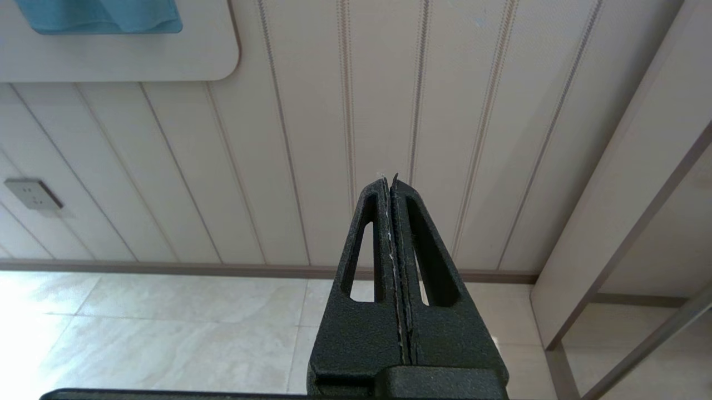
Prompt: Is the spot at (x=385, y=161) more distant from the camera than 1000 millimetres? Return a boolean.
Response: false

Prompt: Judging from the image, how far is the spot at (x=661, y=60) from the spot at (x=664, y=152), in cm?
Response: roughly 13.1 centimetres

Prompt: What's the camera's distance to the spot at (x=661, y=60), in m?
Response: roughly 0.499 metres

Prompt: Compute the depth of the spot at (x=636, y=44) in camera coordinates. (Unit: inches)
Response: roughly 21.2 inches

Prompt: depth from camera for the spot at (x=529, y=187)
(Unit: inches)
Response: roughly 28.9 inches

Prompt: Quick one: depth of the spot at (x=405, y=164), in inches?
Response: roughly 27.9 inches

